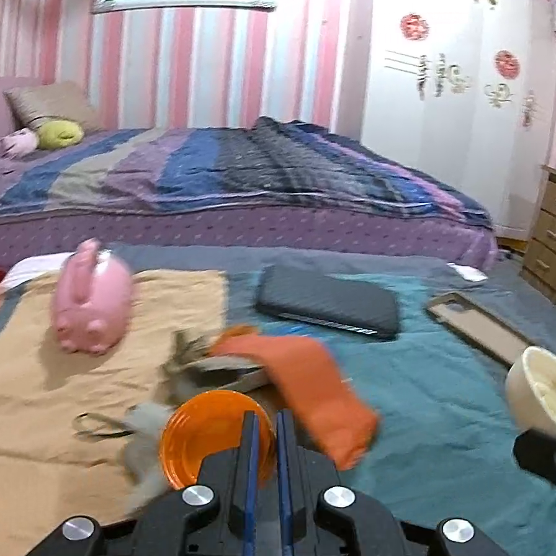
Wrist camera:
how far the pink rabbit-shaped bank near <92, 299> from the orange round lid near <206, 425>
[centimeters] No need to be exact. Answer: 20
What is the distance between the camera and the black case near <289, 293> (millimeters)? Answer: 389
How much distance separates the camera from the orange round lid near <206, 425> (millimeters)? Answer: 135
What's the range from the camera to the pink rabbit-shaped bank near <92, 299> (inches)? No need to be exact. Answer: 11
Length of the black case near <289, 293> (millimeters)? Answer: 149
